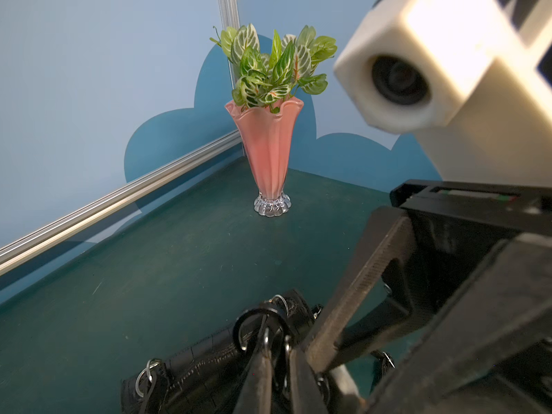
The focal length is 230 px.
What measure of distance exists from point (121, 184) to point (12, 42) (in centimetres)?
23.5

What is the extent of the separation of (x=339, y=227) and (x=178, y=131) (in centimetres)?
42.5

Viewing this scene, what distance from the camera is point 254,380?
6.7 cm

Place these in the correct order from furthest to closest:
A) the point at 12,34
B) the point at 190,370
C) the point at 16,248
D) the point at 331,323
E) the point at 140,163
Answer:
the point at 140,163 → the point at 16,248 → the point at 12,34 → the point at 190,370 → the point at 331,323

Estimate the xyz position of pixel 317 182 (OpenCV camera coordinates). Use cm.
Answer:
(10.6, -5.6, 57.8)

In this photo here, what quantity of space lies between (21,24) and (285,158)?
415 mm

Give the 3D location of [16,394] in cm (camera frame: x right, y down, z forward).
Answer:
(-32.1, 21.7, 29.1)

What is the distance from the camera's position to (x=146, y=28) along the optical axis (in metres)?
0.46

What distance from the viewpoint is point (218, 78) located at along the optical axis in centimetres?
60.8

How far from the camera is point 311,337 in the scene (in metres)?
0.10

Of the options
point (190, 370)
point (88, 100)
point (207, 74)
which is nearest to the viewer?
point (190, 370)

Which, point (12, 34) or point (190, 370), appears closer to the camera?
point (190, 370)

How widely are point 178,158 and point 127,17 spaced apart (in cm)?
25.4

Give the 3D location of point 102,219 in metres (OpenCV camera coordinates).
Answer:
(-0.347, 0.024, 0.478)

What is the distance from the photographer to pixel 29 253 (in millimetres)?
382

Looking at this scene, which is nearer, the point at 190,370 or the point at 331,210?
the point at 190,370

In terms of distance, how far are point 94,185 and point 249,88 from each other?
0.35 meters

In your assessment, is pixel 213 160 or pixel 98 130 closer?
pixel 98 130

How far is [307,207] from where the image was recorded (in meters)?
0.51

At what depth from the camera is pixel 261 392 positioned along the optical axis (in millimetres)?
64

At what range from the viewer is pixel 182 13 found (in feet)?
1.65

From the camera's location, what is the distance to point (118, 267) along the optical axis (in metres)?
0.43

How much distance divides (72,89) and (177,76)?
19.5 cm
